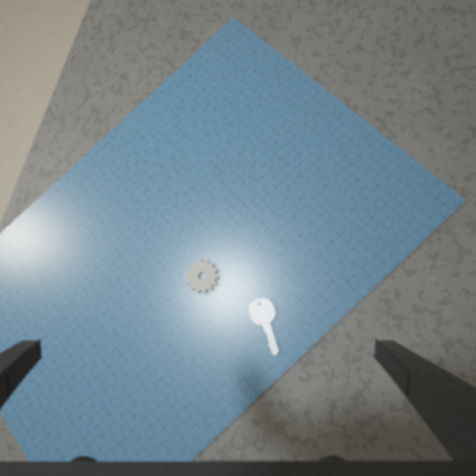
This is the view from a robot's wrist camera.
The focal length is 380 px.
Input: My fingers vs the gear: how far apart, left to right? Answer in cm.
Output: left by 1.1
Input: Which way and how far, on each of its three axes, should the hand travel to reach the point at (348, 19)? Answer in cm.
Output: right by 14.7; up by 20.8; forward by 30.9
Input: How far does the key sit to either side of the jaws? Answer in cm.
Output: right by 5.0
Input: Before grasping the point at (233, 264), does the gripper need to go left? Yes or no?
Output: no
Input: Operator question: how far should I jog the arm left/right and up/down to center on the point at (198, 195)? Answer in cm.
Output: left by 1.0; up by 2.7
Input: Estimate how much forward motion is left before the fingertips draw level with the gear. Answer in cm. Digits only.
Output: 22.8
